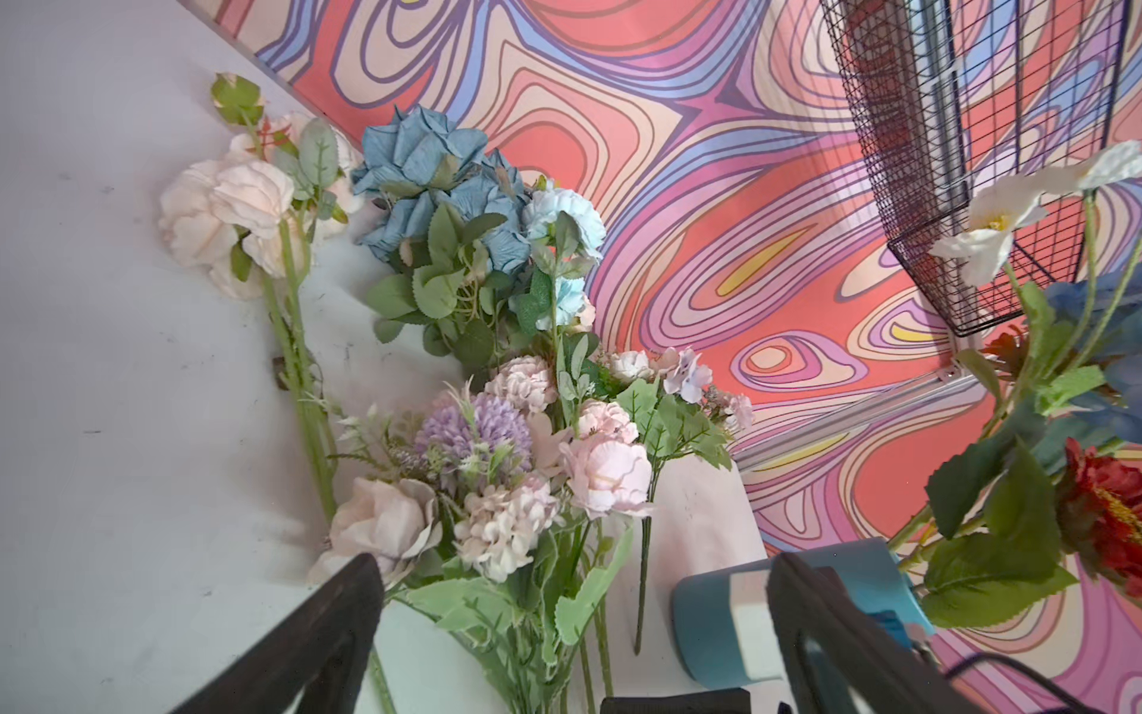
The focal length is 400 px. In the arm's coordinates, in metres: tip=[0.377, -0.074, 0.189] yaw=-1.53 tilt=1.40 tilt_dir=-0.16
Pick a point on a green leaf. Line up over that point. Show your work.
Green leaf: at (985, 581)
Going straight down, the gripper lands at: (255, 696)
Gap right in the image ≈ 0.341 m
Gap up in the image ≈ 0.068 m
Image right, in the arm's axes = (cos(yaw), sin(yaw)) = (cos(-1.53), sin(-1.53)) = (0.041, -0.999)
Image up, in the arm's axes = (-sin(yaw), cos(yaw)) = (0.999, 0.041)
Move = gap right × image right + gap up × image up = 0.341 × (0.041, -0.999) + 0.068 × (0.999, 0.041) = (0.082, -0.338) m
New position = tip + move = (0.377, -0.074) + (0.082, -0.338) = (0.459, -0.412) m
Distance to move = √(0.082² + (-0.338)²) = 0.348 m
Lined up before moving (within 0.02 m)? 0.348 ≥ 0.02, so no
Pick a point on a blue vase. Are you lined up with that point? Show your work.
Blue vase: at (862, 561)
Going straight down, the gripper lands at: (255, 696)
Gap right in the image ≈ 0.359 m
Gap up in the image ≈ 0.104 m
Image right, in the arm's axes = (cos(yaw), sin(yaw)) = (cos(-1.53), sin(-1.53)) = (0.041, -0.999)
Image up, in the arm's axes = (-sin(yaw), cos(yaw)) = (0.999, 0.041)
Move = gap right × image right + gap up × image up = 0.359 × (0.041, -0.999) + 0.104 × (0.999, 0.041) = (0.119, -0.354) m
New position = tip + move = (0.377, -0.074) + (0.119, -0.354) = (0.496, -0.428) m
Distance to move = √(0.119² + (-0.354)²) = 0.373 m
Lined up (within 0.02 m)? 0.373 ≥ 0.02, so no
